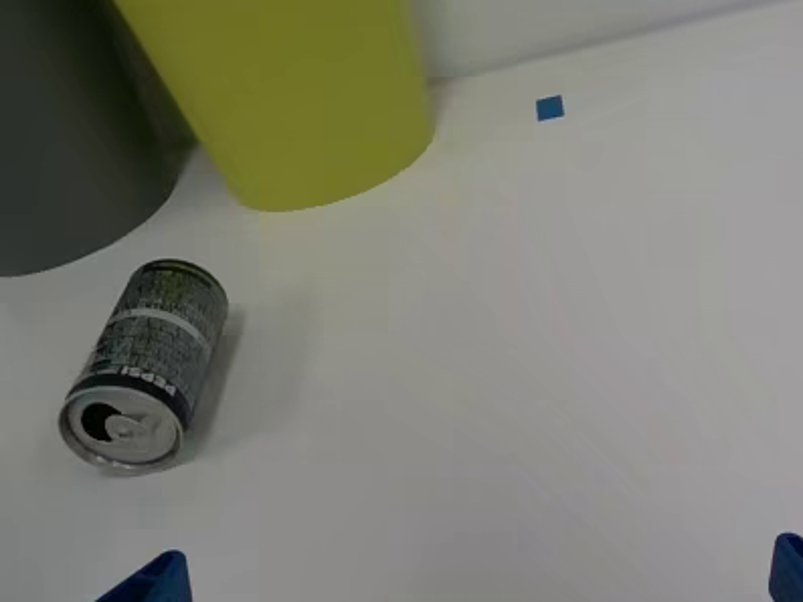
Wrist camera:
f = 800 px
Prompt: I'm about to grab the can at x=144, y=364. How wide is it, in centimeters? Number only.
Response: 5.2

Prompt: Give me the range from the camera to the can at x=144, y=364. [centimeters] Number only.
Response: 34.5

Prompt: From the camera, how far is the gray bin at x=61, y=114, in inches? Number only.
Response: 20.0

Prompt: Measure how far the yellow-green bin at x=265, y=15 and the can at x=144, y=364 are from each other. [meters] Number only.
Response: 0.220

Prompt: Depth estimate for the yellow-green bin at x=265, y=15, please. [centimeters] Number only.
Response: 44.5

